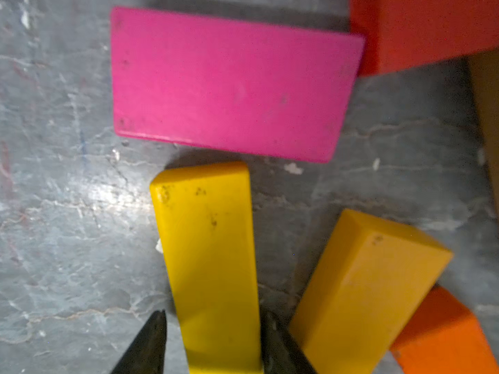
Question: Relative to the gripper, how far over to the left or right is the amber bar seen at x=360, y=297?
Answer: My estimate is 1.8 in to the right.

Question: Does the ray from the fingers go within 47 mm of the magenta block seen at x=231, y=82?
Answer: No

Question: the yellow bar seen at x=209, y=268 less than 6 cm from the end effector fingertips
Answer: Yes

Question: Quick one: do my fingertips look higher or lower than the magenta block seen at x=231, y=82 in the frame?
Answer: In the frame, the fingertips appear lower than the magenta block seen at x=231, y=82.

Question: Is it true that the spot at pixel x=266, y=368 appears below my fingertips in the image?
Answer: Yes.

